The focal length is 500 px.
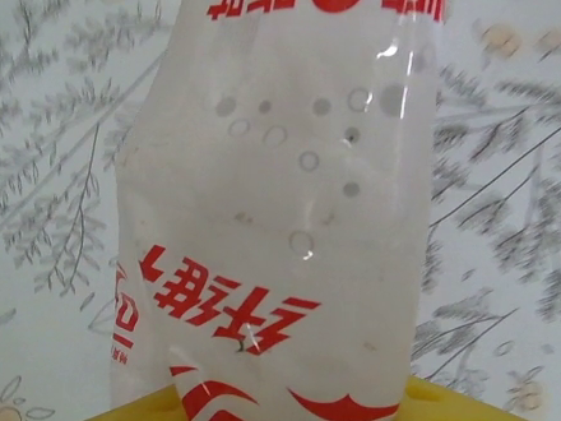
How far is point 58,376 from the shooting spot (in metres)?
0.180

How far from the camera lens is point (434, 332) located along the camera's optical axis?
0.561 ft

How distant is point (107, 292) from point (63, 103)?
0.263 feet

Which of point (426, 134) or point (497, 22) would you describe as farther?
point (497, 22)

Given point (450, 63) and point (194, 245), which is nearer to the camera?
point (194, 245)

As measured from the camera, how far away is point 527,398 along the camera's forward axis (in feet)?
0.537

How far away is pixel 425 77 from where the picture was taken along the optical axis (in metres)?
0.061

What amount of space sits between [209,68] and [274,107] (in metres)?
0.014

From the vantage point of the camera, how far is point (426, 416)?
2.88 inches

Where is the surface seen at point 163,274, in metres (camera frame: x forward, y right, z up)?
(0.072, -0.017, -0.009)

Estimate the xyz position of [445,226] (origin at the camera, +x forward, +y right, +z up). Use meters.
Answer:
(0.178, 0.059, -0.006)

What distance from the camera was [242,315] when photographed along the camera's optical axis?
0.065 meters

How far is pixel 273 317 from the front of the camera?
64 millimetres

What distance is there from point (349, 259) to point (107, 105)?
166mm

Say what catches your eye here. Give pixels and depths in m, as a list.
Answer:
- red-label bottle (291,234): 0.063 m

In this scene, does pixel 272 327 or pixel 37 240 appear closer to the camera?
pixel 272 327

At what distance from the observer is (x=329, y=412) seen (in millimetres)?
65

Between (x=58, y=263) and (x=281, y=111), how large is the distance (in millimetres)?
155
